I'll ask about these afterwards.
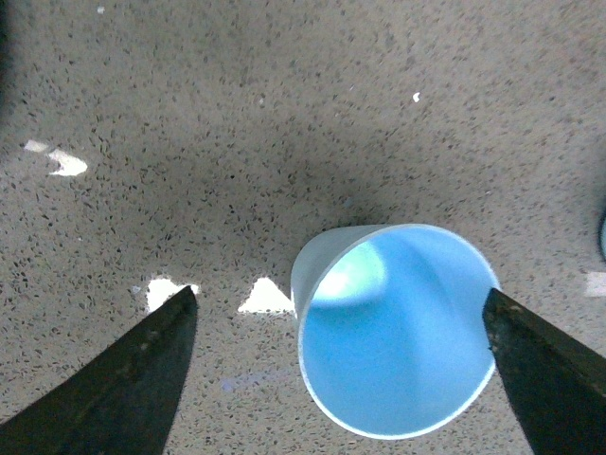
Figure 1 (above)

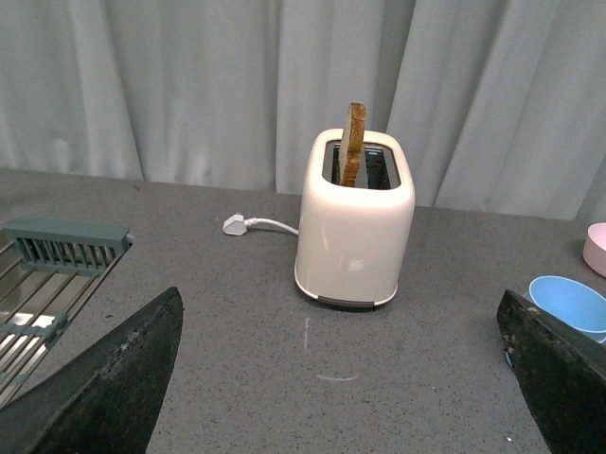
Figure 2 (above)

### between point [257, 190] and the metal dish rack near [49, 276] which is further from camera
point [257, 190]

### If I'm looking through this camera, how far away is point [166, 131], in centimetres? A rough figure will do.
71 cm

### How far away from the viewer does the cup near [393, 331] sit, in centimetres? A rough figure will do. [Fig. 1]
18 cm

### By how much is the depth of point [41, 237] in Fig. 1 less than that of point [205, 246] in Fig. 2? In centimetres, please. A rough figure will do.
41 cm

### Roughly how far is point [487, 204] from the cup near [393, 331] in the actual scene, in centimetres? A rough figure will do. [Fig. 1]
10 cm

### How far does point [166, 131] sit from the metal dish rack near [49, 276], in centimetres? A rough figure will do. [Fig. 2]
32 cm

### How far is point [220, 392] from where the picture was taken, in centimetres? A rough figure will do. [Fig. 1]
21 cm

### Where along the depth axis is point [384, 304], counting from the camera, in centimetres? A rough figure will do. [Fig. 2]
50 cm

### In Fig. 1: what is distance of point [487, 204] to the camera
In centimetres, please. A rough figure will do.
22 cm

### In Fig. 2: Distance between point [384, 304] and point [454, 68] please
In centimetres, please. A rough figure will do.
39 cm

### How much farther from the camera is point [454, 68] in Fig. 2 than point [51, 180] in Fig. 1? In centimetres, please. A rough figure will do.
42 cm

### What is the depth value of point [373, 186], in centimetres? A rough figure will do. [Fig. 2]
50 cm

